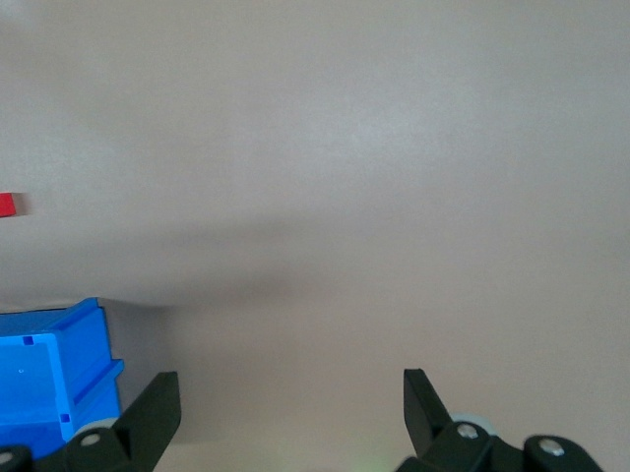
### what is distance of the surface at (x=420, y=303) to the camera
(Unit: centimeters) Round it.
roughly 65 centimeters

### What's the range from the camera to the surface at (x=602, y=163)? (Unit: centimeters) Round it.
roughly 61 centimeters

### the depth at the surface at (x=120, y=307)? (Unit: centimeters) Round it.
roughly 65 centimeters

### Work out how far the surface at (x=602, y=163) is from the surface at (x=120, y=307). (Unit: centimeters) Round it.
roughly 84 centimeters

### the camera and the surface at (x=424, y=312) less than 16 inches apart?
nope

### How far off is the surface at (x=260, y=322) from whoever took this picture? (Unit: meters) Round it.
roughly 0.66 meters

